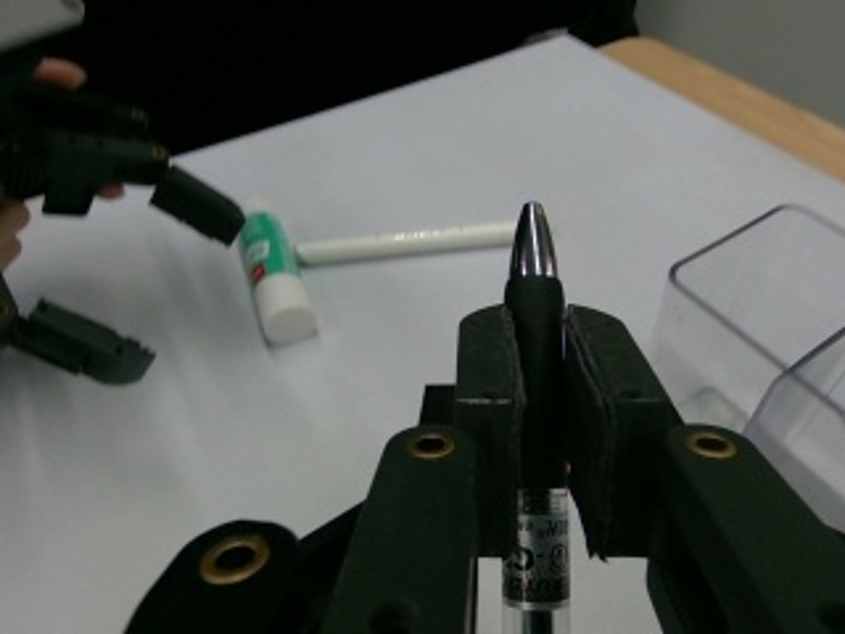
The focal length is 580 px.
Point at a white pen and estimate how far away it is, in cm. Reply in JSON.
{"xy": [471, 236], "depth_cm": 32.6}
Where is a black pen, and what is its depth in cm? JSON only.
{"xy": [537, 566], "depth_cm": 8.5}
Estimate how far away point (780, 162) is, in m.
0.385
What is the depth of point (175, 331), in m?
0.296
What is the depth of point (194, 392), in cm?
27.0
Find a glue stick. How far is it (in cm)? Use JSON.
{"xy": [289, 320], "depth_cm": 27.8}
